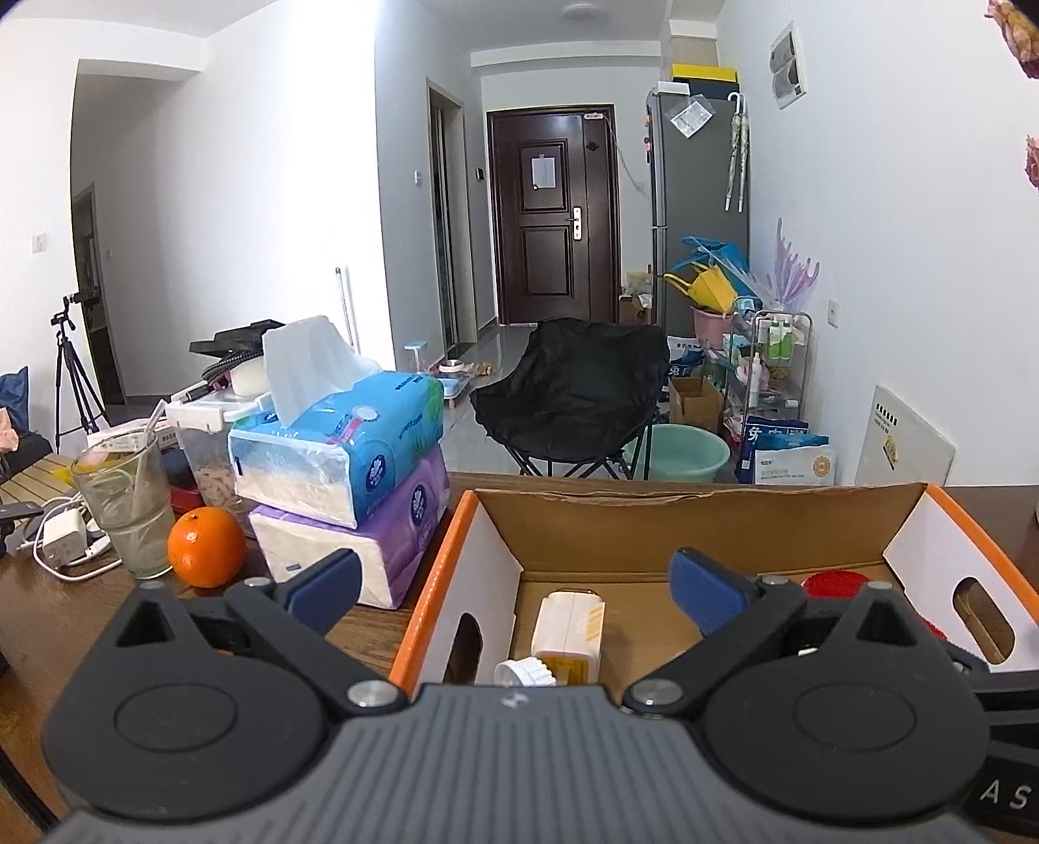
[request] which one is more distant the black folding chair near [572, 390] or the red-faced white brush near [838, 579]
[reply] That's the black folding chair.
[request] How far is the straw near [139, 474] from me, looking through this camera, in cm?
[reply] The depth is 29.6 cm.
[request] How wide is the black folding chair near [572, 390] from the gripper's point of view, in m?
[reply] The black folding chair near [572, 390]: about 0.550 m.
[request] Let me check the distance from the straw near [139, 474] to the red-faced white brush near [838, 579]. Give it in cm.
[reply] roughly 50.0 cm
